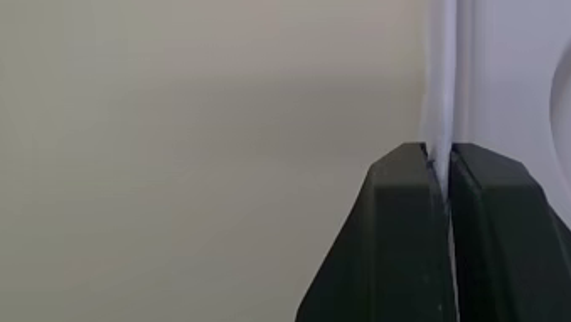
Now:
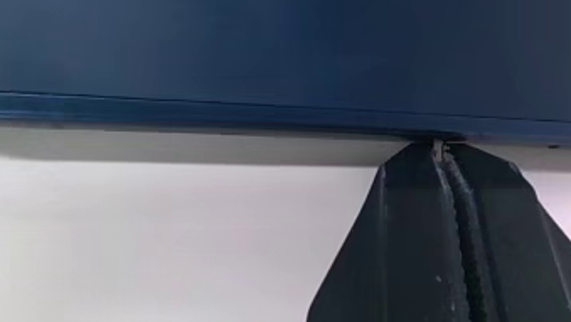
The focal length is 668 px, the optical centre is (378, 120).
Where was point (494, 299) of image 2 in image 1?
on the gripper
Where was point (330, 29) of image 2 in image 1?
out of view
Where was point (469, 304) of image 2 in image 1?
on the gripper
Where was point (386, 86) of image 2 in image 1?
out of view
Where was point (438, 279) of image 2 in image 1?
on the gripper
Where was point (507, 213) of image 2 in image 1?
on the gripper
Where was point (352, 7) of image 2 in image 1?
out of view
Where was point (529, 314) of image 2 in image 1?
on the gripper
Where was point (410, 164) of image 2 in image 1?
on the gripper
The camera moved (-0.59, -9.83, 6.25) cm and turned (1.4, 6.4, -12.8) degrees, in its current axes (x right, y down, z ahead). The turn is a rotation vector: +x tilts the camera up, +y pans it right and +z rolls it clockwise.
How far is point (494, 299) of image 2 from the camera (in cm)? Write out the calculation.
Same point in image 1: it moves with the camera, so can't triangulate
Depth ≈ 6.2 cm
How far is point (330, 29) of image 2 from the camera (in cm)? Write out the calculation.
Same point in image 1: out of view, so can't triangulate
Depth ≈ 9.1 cm
